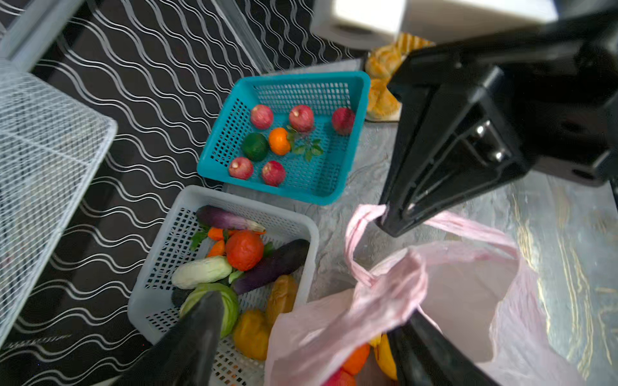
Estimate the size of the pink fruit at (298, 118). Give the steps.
Physical span: about 5.9 cm
Edge pixels: (289, 118), (313, 118)
Span in pixels = 313 - 289 = 24 px
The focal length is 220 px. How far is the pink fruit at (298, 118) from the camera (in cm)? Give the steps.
Distance = focal length * physical span / span in pixels = 220 * 5.9 / 24 = 54.1 cm
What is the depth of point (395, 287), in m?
0.082
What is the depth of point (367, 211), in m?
0.131
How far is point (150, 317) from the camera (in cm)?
41.3
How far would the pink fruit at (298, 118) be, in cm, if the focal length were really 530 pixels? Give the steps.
Distance = focal length * physical span / span in pixels = 530 * 5.9 / 24 = 130.3 cm
